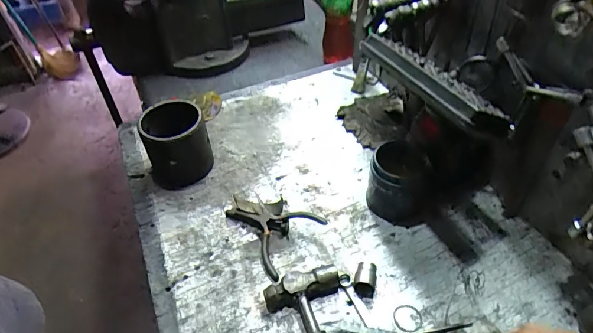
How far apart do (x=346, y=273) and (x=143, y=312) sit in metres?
1.07

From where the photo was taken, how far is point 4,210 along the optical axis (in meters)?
1.70

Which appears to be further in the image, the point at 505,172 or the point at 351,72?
the point at 351,72

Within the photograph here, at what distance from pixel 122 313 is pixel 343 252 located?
1.11m

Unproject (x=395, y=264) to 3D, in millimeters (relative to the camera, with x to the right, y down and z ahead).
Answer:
(149, 148, 609)

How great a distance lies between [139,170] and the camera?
0.75 metres

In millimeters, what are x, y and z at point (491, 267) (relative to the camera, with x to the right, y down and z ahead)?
(289, 149, 598)

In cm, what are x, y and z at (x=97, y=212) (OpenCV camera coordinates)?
(-80.2, 18.7, 163.1)

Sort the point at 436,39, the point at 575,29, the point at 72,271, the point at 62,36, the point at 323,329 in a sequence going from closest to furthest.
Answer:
1. the point at 575,29
2. the point at 323,329
3. the point at 436,39
4. the point at 72,271
5. the point at 62,36

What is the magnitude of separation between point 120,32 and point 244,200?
19.25 inches

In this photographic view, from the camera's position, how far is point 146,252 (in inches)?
24.69

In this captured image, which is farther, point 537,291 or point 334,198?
point 334,198

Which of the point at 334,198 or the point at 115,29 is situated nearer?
the point at 334,198

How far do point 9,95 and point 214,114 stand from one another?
1.63 m

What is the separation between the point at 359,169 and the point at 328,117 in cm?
15.3

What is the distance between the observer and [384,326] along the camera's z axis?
1.772 feet

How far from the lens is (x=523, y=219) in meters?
0.66

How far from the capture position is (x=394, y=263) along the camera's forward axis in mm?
611

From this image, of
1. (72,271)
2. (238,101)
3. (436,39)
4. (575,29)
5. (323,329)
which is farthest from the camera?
(72,271)

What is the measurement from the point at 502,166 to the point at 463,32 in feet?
0.72

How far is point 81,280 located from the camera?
1.50 meters

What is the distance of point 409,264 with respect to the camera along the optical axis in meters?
0.61

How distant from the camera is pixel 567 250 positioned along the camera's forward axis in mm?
601
